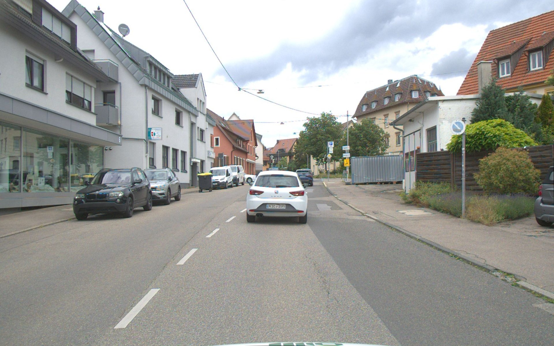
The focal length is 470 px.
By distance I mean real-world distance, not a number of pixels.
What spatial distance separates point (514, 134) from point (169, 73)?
29660mm

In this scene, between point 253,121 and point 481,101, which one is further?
point 253,121

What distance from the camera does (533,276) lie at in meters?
6.66

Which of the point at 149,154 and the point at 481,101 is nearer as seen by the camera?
the point at 481,101

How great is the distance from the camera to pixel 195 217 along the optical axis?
49.1 ft

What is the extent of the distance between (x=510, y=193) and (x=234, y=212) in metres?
8.80

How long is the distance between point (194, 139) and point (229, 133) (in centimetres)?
2203

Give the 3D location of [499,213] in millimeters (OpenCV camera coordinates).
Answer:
(5795, 1107, 12403)

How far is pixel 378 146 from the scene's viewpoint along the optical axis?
69.4 m

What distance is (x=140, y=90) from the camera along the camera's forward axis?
1249 inches

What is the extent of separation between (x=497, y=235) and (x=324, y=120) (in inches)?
2771

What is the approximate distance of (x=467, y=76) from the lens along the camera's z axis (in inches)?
1525

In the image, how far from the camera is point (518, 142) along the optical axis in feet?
53.3

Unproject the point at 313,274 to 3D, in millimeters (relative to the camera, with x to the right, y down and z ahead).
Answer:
(465, 1460, 6847)

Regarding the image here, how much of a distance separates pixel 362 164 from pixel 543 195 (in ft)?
87.6

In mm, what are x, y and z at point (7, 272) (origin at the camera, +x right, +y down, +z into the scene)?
(-4331, 1543, 7371)

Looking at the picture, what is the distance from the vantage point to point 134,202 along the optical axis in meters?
16.3

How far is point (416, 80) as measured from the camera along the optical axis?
7639 cm

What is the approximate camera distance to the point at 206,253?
847 cm

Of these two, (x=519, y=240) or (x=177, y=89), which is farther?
(x=177, y=89)

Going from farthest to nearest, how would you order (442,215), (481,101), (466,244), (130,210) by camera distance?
1. (481,101)
2. (130,210)
3. (442,215)
4. (466,244)

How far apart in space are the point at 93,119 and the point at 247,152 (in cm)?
4847

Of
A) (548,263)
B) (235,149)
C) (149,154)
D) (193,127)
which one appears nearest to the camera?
(548,263)
